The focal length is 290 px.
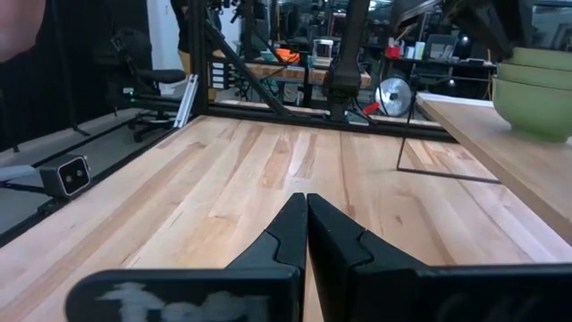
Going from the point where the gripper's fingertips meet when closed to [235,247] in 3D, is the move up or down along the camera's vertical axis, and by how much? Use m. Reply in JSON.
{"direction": "down", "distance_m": 0.081}

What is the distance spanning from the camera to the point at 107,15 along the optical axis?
269.4 cm

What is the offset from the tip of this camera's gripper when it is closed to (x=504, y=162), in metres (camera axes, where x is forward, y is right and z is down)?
(0.135, 0.176, -0.018)

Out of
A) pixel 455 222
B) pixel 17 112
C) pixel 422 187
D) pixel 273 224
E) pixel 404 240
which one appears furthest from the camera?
pixel 17 112

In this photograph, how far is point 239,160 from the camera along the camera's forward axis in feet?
1.79

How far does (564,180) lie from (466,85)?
3.83 meters

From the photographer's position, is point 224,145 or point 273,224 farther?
point 224,145

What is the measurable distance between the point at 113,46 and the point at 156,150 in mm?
2234

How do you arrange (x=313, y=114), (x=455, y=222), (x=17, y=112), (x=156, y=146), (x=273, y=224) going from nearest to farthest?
(x=273, y=224)
(x=455, y=222)
(x=156, y=146)
(x=313, y=114)
(x=17, y=112)

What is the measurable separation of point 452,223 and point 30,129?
298.1 cm

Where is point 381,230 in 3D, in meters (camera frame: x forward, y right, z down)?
(0.386, 0.128, 0.092)

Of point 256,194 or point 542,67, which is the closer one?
point 542,67

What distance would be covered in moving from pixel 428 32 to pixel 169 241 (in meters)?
3.76

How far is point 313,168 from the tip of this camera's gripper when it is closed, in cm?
43.3

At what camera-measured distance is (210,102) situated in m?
0.81

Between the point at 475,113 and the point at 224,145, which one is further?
the point at 224,145

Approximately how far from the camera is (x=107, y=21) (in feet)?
8.97

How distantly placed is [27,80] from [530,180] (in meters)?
3.01

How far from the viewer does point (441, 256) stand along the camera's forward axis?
34.7cm

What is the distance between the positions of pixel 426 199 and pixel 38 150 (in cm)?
281.5

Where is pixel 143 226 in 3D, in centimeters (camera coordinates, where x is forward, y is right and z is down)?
(35.6, -17.5, 8.0)

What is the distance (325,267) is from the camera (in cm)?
7.9

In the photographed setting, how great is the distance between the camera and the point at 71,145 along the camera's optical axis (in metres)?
2.38

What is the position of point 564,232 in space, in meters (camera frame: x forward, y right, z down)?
(0.171, 0.166, 0.042)

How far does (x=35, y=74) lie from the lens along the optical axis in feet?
7.40

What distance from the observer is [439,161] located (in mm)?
614

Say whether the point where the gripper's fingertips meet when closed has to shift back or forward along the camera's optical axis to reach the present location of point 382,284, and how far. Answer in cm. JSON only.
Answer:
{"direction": "back", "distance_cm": 6.3}
